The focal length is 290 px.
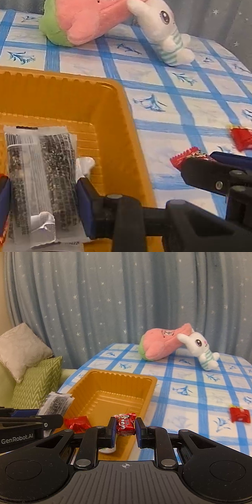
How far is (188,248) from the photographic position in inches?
2.85

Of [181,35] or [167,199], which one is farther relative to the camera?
[181,35]

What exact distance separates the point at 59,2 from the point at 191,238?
555 millimetres

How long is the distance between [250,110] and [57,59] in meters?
0.43

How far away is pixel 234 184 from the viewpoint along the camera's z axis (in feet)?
0.52

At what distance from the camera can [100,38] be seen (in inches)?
26.31

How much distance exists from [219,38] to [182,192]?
29.71 inches

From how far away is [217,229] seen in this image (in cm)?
8.6

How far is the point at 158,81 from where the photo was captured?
0.58 meters

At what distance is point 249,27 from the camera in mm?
940

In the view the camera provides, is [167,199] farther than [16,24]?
No

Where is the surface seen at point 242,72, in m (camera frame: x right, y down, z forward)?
(0.332, -0.139, 0.756)

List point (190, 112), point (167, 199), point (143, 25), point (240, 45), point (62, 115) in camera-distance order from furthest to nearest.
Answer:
point (240, 45) → point (143, 25) → point (190, 112) → point (62, 115) → point (167, 199)

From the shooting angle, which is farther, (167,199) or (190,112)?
(190,112)

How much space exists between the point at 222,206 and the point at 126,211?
1.074 feet

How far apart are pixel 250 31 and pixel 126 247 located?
3.462 feet

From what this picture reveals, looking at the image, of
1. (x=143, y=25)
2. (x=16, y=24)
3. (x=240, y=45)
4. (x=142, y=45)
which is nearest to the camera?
(x=143, y=25)

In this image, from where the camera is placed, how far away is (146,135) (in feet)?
1.46

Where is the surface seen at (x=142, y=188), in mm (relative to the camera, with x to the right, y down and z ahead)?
(18, 61, 281)

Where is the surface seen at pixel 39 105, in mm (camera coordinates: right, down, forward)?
(-121, -29, 394)

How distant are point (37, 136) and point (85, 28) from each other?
1.326 ft

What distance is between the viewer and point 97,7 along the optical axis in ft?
1.80

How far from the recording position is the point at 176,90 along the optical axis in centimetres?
57.1
